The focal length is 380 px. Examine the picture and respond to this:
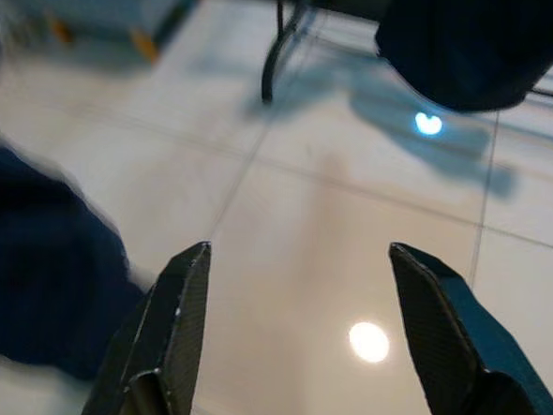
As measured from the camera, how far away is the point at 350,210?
0.851 meters

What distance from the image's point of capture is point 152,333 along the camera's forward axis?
7.3cm

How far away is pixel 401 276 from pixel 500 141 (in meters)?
0.968

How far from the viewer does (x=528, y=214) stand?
82.7 centimetres

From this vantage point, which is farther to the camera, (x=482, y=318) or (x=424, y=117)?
(x=424, y=117)

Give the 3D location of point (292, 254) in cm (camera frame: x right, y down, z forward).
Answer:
(3.5, 10.0, 81.4)

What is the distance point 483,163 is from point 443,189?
0.404ft

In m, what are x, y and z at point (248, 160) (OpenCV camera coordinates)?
(-0.068, -0.115, 0.930)

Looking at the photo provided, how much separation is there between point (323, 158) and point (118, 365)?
87.5 cm

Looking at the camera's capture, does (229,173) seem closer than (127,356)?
No

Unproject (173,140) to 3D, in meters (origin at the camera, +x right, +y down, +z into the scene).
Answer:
(-0.267, -0.175, 0.978)

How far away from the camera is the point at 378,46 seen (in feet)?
2.616

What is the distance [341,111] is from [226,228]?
432 millimetres

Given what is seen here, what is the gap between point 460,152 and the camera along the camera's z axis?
90.4 cm

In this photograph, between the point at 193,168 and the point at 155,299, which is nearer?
the point at 155,299

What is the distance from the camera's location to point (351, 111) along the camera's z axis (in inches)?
38.75

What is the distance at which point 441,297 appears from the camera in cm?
8.1

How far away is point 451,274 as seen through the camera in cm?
8.9

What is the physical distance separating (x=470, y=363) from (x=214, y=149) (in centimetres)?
92.3

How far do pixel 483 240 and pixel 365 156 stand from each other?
1.026ft

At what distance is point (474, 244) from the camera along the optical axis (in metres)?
0.801
